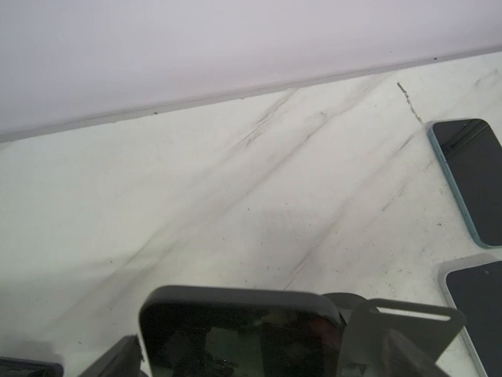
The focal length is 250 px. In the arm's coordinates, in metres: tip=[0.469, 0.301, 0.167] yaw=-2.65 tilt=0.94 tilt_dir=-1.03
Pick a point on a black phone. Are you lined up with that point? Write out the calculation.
Black phone: pixel (243, 350)
Spot straight below the gripper: (259, 347)
Error right in the image ≈ -0.006 m
Error up in the image ≈ 0.000 m
Image right, in the arm's axes = (cos(yaw), sin(yaw)) = (cos(-2.65), sin(-2.65)) = (-0.882, -0.472)
Image up, in the arm's axes = (-sin(yaw), cos(yaw)) = (0.472, -0.882)
Move = error right × image right + error up × image up = -0.006 × (-0.882, -0.472) + 0.000 × (0.472, -0.882) = (0.005, 0.003) m
Target = tip + move = (0.469, 0.301) + (0.005, 0.003) = (0.474, 0.304) m
Distance to move = √(0.005² + 0.003²) = 0.006 m
Lined up (within 0.02 m)? 0.006 < 0.02, so yes
